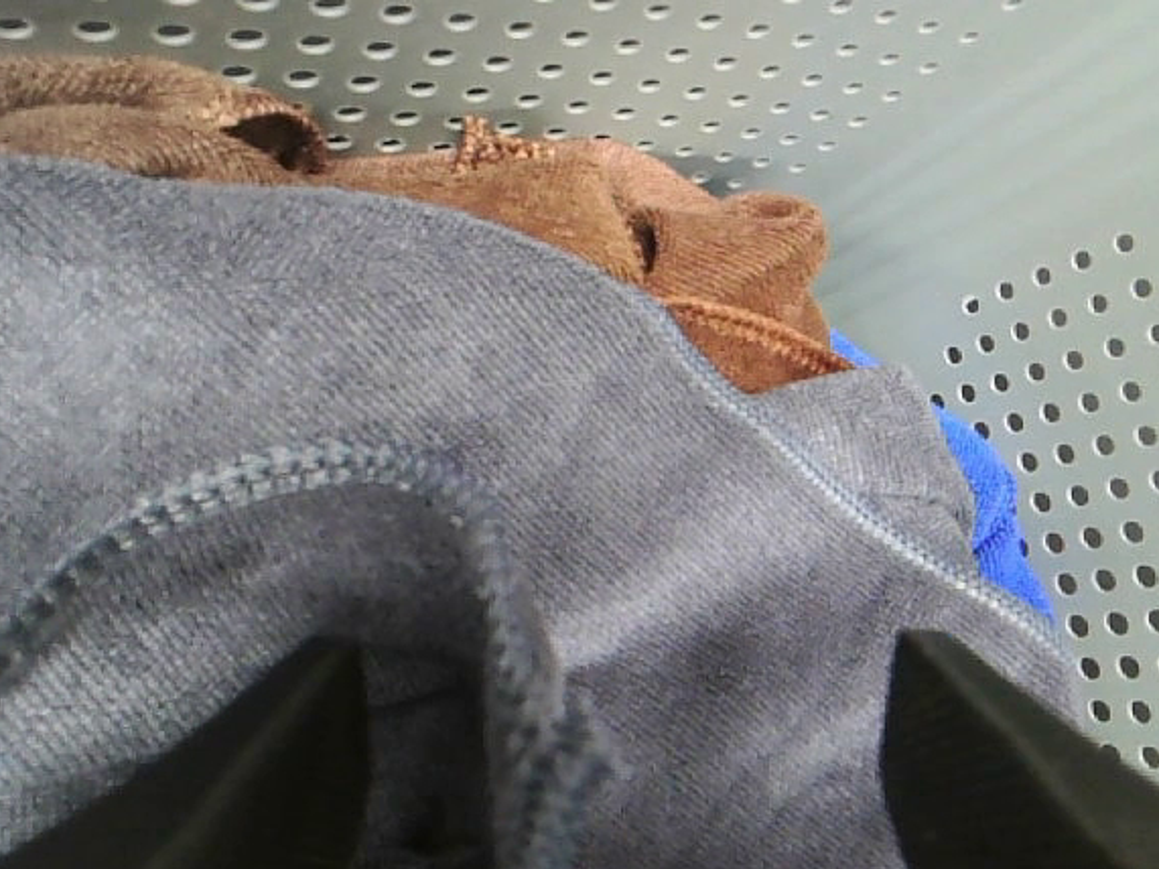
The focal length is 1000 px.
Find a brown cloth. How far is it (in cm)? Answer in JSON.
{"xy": [689, 244], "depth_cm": 19.7}
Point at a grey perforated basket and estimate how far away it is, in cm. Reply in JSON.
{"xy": [1135, 388], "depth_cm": 22.5}
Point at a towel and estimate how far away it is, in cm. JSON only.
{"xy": [648, 551], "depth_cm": 18.2}
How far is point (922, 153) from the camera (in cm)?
23.1
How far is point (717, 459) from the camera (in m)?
0.18
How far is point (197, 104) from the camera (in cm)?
15.5
